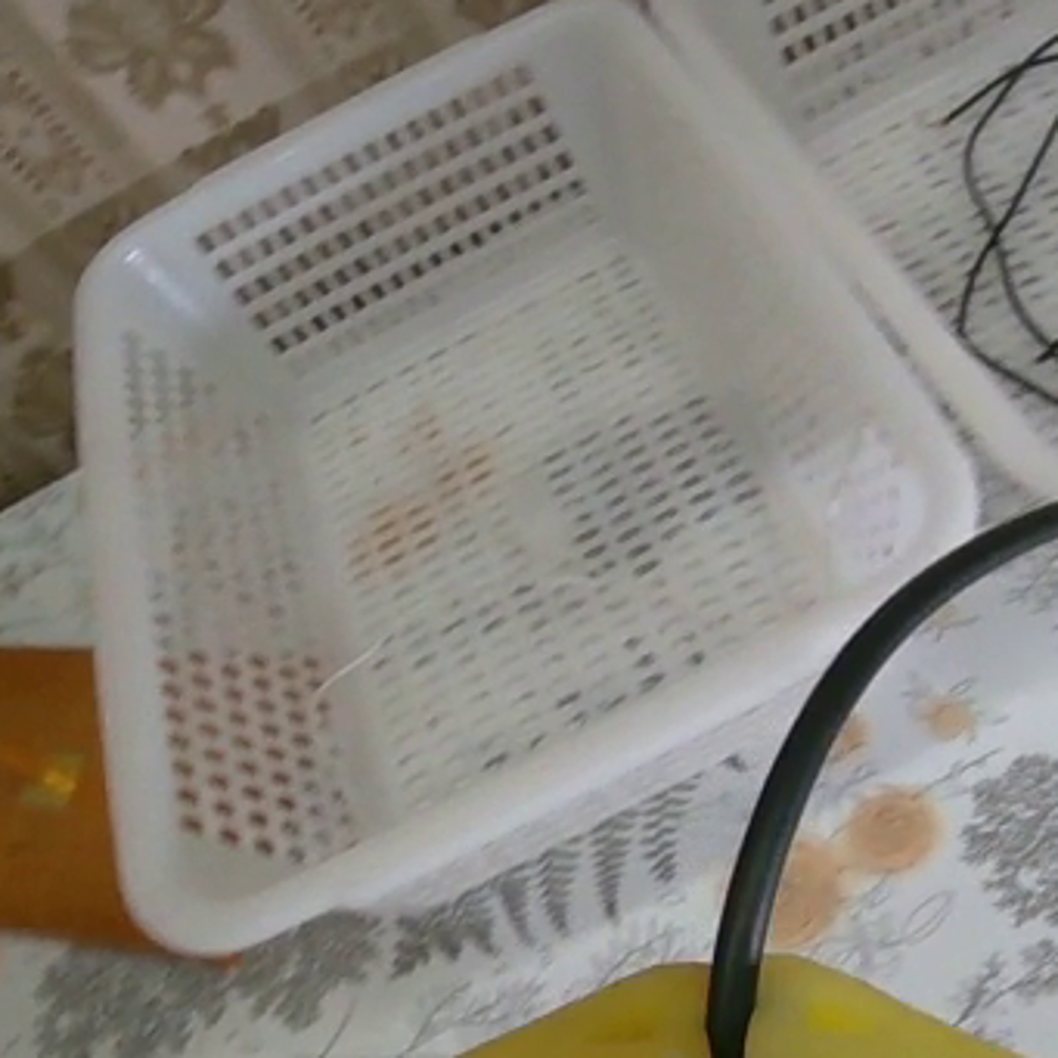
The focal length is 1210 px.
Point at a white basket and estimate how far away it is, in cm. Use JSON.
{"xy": [504, 454], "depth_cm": 52.4}
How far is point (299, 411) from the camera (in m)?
0.571
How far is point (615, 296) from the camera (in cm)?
55.4
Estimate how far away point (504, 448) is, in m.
0.525
